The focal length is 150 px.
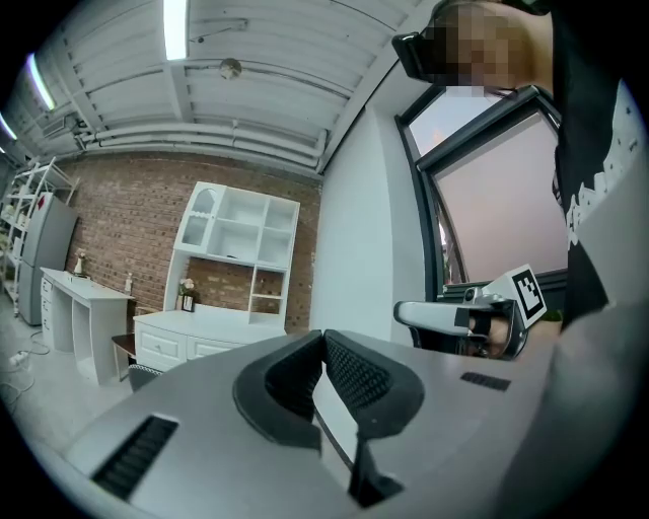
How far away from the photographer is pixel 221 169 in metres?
1.48

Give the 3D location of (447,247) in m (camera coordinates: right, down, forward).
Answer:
(0.654, -0.051, 0.666)

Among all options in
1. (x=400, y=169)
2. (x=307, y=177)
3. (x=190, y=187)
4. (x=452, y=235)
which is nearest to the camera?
(x=452, y=235)

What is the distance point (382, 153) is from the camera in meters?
0.78

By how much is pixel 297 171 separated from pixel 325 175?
372 millimetres

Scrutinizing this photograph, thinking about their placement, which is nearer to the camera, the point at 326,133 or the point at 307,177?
the point at 326,133

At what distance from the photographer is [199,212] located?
106.6 centimetres

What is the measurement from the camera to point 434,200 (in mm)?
729

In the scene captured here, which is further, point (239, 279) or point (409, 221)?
point (239, 279)

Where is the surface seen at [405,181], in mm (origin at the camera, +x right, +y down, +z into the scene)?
(493, -452, 790)

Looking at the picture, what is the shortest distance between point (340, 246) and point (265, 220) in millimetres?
702

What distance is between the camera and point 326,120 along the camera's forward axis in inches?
55.24

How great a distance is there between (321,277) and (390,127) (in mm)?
1421

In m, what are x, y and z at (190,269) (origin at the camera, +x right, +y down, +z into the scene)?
(-1.284, 0.112, 1.213)

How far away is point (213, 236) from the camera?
1.15m

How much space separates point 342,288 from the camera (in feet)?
3.37

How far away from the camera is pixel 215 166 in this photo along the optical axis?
1453 mm

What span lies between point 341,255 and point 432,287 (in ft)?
2.09

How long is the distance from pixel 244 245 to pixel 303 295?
2.596 ft

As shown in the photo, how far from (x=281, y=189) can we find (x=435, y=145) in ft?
5.22

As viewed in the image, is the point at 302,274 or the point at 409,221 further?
the point at 302,274

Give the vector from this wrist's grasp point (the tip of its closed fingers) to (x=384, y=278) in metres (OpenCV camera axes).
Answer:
(0.274, 0.040, 0.547)

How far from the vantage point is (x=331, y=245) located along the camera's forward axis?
1.33 metres

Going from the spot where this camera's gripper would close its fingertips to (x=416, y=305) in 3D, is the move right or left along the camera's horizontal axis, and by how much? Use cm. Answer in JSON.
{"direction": "right", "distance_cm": 7.9}

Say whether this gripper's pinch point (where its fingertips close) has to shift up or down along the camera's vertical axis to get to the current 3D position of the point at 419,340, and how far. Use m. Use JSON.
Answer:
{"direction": "down", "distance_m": 0.026}

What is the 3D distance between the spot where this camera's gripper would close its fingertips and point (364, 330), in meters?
0.72

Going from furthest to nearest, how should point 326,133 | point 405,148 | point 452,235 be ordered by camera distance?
1. point 326,133
2. point 405,148
3. point 452,235
